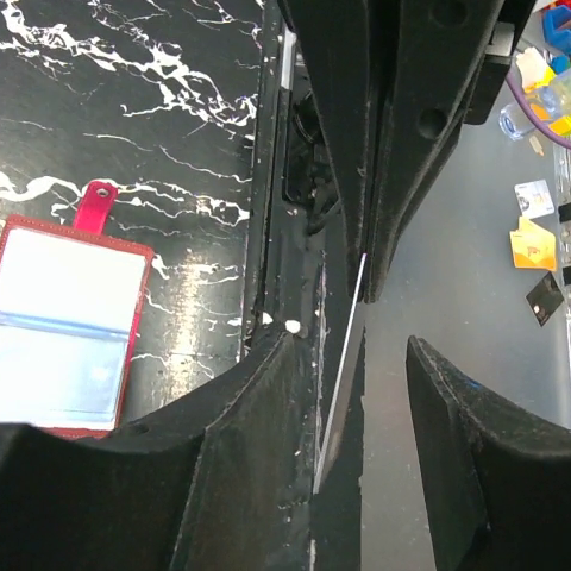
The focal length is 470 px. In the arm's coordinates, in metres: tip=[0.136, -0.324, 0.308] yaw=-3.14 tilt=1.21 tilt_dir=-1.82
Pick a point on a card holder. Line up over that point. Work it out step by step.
Card holder: at (62, 300)
Going straight down, the gripper lands at: (157, 386)
Error right in the picture ~ -0.078 m
Error up in the picture ~ 0.060 m
Picture right, in the arm's axes = (cos(yaw), sin(yaw)) = (cos(-3.14), sin(-3.14)) = (-1.000, -0.002)
Picture up, in the arm's axes = (-sin(yaw), cos(yaw)) = (0.002, -1.000)
Move = error right * picture right + error up * picture up = -0.078 * (-1.000, -0.002) + 0.060 * (0.002, -1.000) = (0.078, -0.060) m
Goal = tip + move = (0.136, -0.324) + (0.078, -0.060) = (0.214, -0.384) m
Length of the move = sqrt(0.078**2 + (-0.060)**2) = 0.098 m
Already lined up (within 0.02 m)? 0.098 >= 0.02, so no
